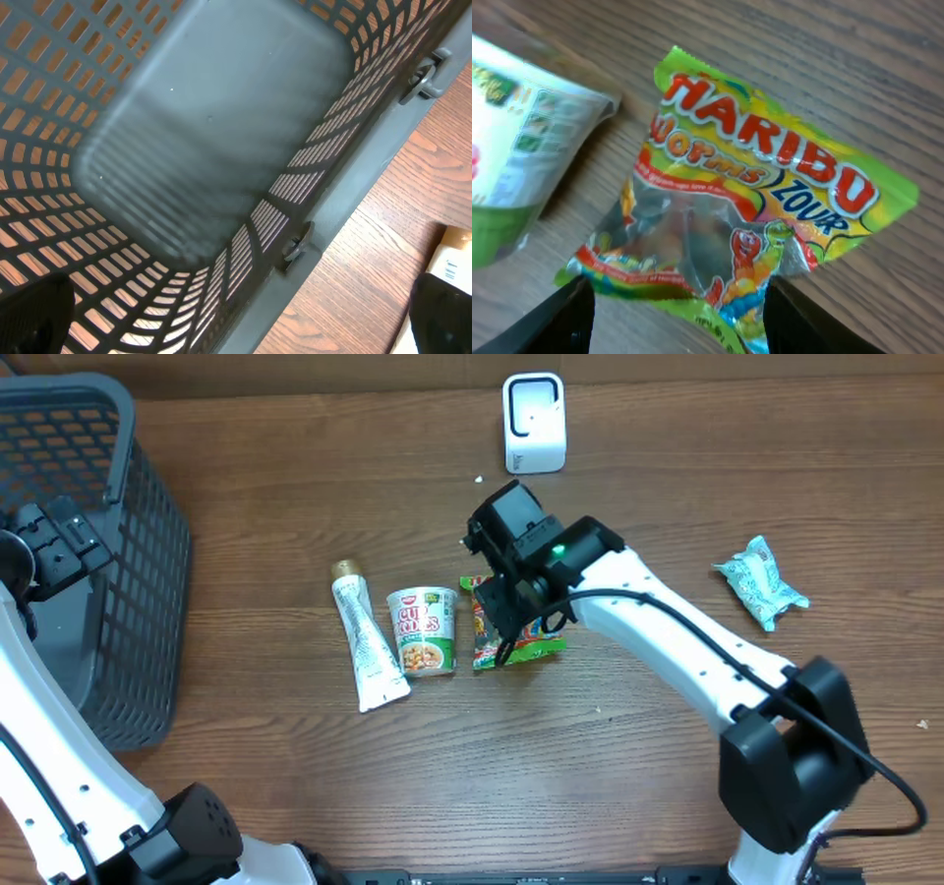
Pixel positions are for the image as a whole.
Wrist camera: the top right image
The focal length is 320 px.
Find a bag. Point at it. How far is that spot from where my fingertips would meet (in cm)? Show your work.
Where the fingertips would meet: at (676, 292), depth ~ 9.5 cm
Bag: at (749, 207), depth ~ 15.5 cm
Forward = object depth - fingertip depth = 15.5 - 9.5 = 6.0 cm
Right of the fingertips ~ 3.5 cm
Down from the fingertips ~ -1.9 cm
Straight-line distance = sqrt(forward**2 + right**2 + down**2) = sqrt(6.0**2 + 3.5**2 + (-1.9)**2) = 7.2 cm
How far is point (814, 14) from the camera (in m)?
0.184
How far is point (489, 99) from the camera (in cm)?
11.4
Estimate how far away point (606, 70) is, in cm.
19.6
